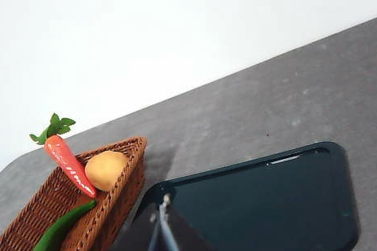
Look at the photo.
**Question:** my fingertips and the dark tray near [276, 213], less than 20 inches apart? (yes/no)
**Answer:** yes

